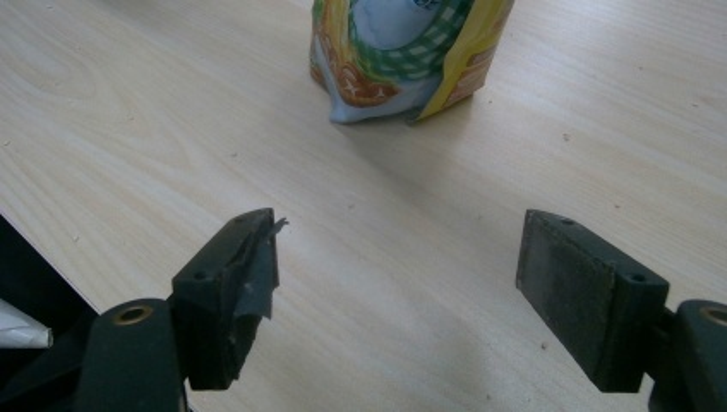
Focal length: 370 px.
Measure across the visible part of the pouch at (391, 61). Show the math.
True span ~ 8.3 cm
Opposite edges: (311, 61), (491, 61)
Span in the image = 491 - 311 = 180 px
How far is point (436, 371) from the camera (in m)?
0.123
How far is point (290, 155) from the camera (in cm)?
17.0
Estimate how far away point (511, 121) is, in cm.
17.5
